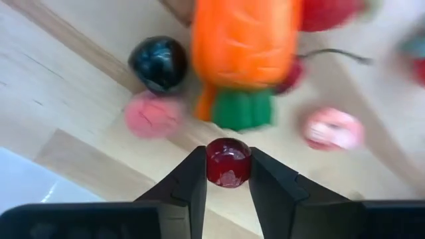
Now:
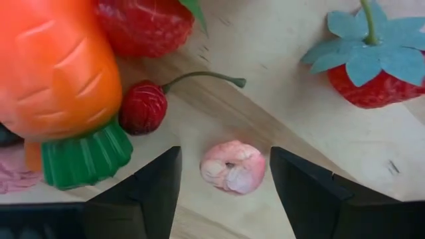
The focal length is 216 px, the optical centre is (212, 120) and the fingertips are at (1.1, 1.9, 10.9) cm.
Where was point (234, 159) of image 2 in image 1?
[338, 122]
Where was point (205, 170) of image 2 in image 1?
[313, 129]
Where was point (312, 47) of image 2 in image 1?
[408, 39]
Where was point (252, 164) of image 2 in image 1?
[353, 127]
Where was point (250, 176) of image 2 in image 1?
[353, 136]
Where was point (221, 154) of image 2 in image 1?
[326, 117]
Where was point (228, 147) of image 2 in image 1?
[331, 113]
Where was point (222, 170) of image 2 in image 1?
[329, 130]
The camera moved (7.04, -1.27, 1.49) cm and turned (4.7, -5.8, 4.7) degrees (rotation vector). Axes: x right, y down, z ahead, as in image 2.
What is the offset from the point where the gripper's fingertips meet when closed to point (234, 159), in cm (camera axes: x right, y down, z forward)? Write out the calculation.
Same point in image 1: (338, 122)
Lens distortion: small
Corrected for the turn = (338, 122) rotated by (-4.7, 5.8, -4.7) degrees = (370, 128)
Parallax in x = 370 - 234 = 136 px
Pixels from centre = 370 - 212 = 158 px
Depth = (focal length * move right - pixels from centre * move ahead) / parallax = (216 * 7.04 - 158 * 1.49) / 136 = (1520.64 - 235.42) / 136 = 1285.22 / 136 = 9.5 cm
Right of the camera = (x - centre x) * depth / focal length = (234 - 212) * 9.5 / 216 = 1.0 cm
Down from the camera = (y - centre y) * depth / focal length = (159 - 120) * 9.5 / 216 = 1.7 cm
From the fingertips = (right, down, depth) - fingertips = (1.0, 1.7, 9.5) - (1.1, 1.9, 10.9) = (-0.1, -0.2, -1.4) cm
If I closed now, would that point be between the fingertips? yes
